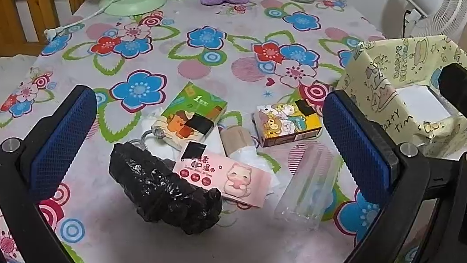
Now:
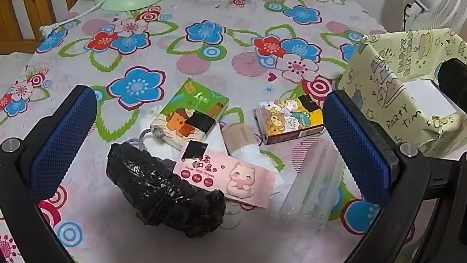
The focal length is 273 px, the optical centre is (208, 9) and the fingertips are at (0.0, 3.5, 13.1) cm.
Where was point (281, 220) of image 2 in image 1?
[276, 219]
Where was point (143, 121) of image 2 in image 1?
[145, 123]
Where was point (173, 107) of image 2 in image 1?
[173, 110]
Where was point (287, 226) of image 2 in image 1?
[282, 225]
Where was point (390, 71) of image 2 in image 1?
[384, 77]
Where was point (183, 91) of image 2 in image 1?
[183, 95]
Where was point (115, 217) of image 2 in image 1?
[117, 213]
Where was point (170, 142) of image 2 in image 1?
[170, 143]
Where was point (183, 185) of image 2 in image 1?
[181, 184]
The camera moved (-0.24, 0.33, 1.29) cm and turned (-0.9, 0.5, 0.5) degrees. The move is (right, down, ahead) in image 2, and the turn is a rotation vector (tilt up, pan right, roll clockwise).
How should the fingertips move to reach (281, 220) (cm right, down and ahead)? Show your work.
Same point in image 1: (276, 219)
Lens distortion: too large to triangulate
Depth: about 19.1 cm
Right of the camera: about 6.8 cm
Down from the camera: about 19.6 cm
Offset = (right, down, depth) - fingertips = (6.8, 19.6, 19.1) - (0.0, 3.5, 13.1) = (6.8, 16.1, 6.0) cm
Between the fingers? no
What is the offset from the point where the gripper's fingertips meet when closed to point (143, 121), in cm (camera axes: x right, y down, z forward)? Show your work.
Same point in image 1: (145, 123)
Lens distortion: too large to triangulate
Depth: about 29.7 cm
Right of the camera: about -7.7 cm
Down from the camera: about 13.2 cm
Offset = (right, down, depth) - fingertips = (-7.7, 13.2, 29.7) - (0.0, 3.5, 13.1) = (-7.7, 9.7, 16.6) cm
Between the fingers? no
